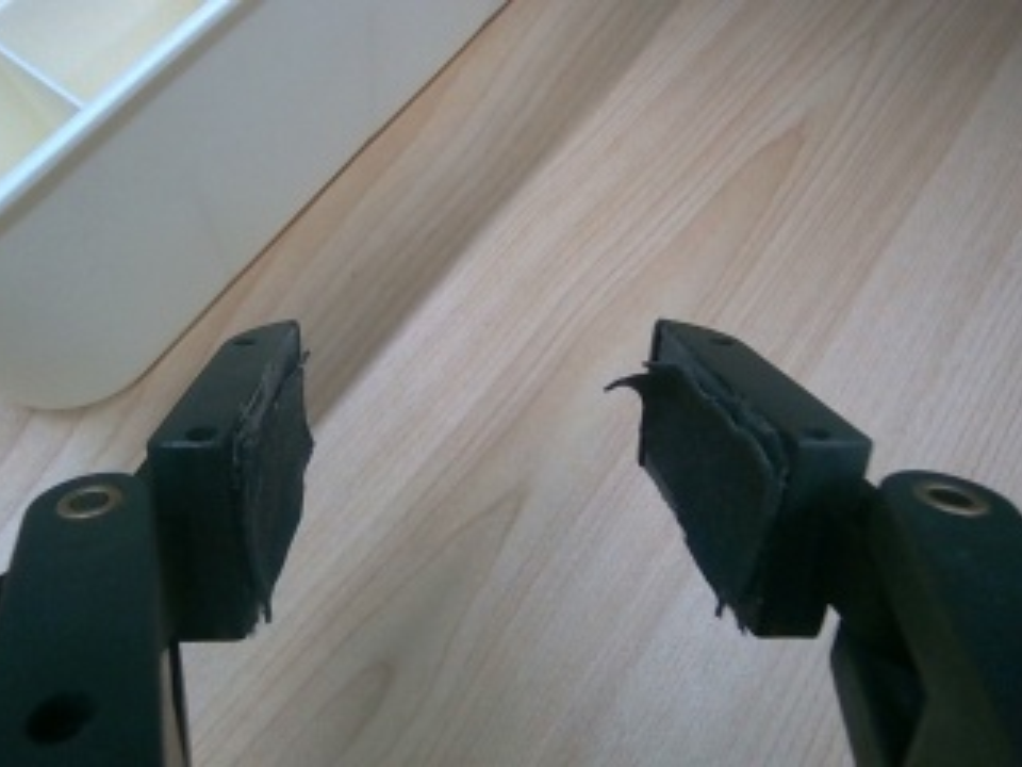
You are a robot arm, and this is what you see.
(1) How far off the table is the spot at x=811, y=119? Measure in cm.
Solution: It's 0.0 centimetres up.
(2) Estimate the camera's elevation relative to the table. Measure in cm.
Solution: The camera is at 16.2 centimetres.
